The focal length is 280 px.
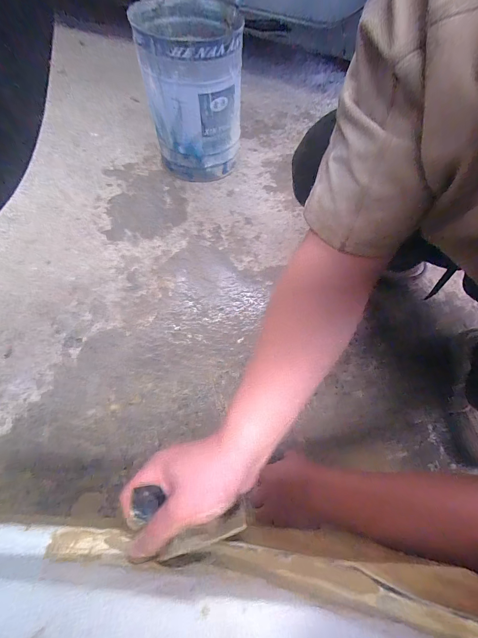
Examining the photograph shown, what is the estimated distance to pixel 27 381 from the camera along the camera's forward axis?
2.062 feet

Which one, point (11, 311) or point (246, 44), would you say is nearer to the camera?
point (11, 311)

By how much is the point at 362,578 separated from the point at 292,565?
0.06m

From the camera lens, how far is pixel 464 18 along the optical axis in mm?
137

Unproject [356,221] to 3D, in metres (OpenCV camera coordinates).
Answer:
(0.113, -0.095, 0.256)

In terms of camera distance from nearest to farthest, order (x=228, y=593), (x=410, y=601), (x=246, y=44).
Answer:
(x=410, y=601) < (x=228, y=593) < (x=246, y=44)

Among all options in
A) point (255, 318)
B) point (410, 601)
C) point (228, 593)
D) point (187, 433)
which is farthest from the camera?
point (255, 318)

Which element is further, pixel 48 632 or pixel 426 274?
pixel 426 274

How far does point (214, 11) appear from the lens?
712 mm

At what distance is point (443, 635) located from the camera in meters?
0.14

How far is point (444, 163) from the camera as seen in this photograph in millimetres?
193

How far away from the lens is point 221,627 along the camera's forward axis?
190 millimetres

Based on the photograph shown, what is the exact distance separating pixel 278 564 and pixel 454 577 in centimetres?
11.4

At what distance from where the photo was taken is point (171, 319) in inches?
26.99

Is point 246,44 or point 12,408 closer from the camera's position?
point 12,408

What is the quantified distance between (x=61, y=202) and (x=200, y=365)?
0.67m

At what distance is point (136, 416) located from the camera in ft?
1.93

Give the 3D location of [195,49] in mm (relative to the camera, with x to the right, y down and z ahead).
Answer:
(-92, -594, 589)

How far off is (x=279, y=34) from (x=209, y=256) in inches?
39.62

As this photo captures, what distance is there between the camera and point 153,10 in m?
0.67

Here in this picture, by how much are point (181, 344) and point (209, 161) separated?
575mm

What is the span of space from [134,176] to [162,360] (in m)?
0.63

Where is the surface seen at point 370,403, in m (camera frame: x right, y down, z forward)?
(0.291, 0.180, 0.609)
